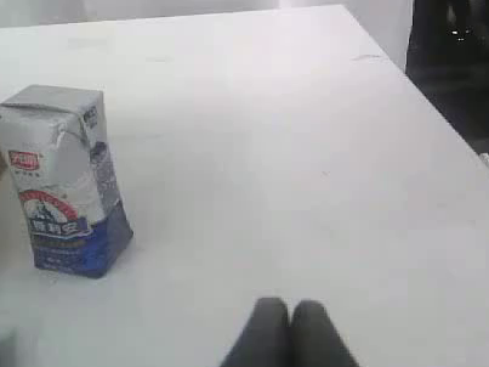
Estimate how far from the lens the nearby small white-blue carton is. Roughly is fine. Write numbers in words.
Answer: thirty-two centimetres
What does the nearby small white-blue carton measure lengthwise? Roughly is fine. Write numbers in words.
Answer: eleven centimetres
